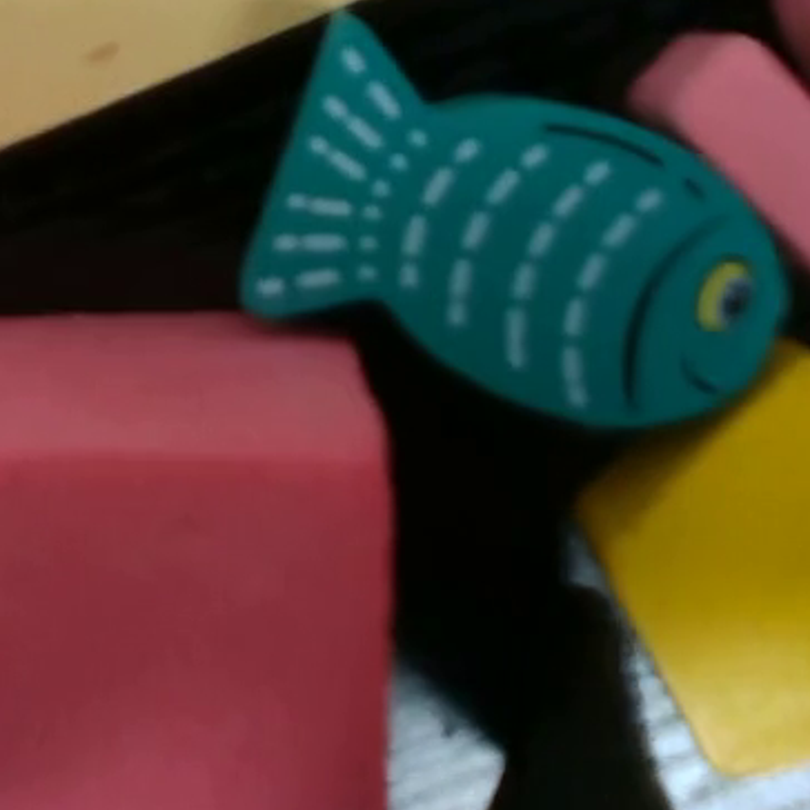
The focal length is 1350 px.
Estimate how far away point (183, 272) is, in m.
0.11
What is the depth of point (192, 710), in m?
0.08
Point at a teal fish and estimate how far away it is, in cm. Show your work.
Pixel: (555, 248)
Opposite edges: (284, 159), (776, 335)
Size in the image = sqrt((776 - 284)^2 + (335 - 159)^2) = 523 px
Physical size ≈ 4.1 cm
Depth = focal length * physical size / size in the image = 1350 * 4.1 / 523 = 10.6 cm
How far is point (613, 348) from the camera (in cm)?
10.4
